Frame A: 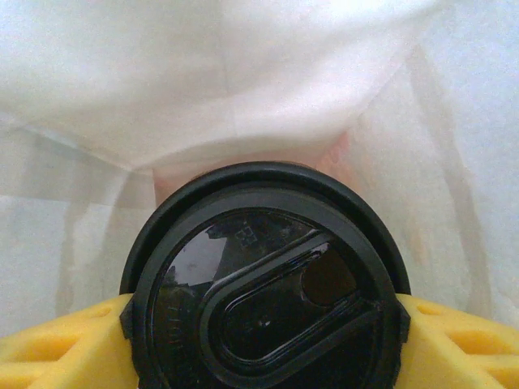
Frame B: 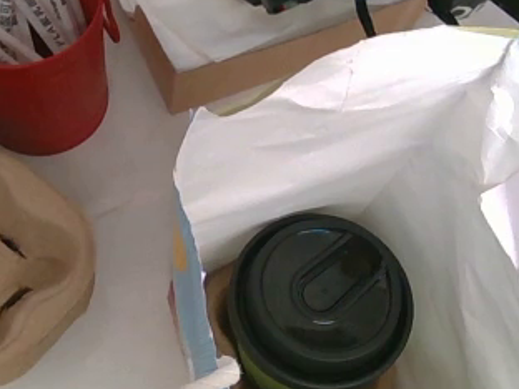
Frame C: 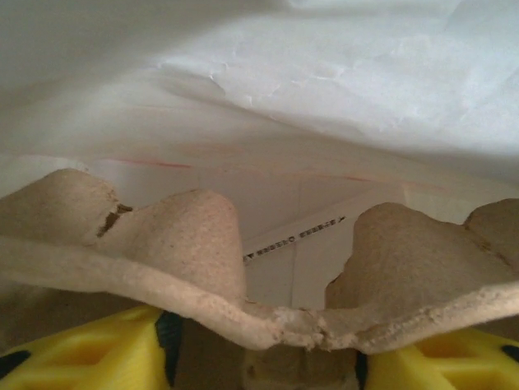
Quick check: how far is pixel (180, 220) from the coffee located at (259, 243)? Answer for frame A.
approx 22 mm
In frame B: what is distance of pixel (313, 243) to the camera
About 320 mm from the camera.
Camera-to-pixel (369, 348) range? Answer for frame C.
62 mm, roughly.
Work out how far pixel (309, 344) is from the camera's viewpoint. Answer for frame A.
Close to 81 mm.
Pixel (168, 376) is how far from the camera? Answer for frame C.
It's about 83 mm away.
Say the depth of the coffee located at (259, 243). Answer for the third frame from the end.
I'd say 84 mm.
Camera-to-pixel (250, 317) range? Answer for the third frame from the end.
Close to 83 mm.
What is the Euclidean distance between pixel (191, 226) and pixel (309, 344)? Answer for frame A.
They're about 43 mm apart.
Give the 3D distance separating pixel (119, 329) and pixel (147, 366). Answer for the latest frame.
My estimate is 10 mm.
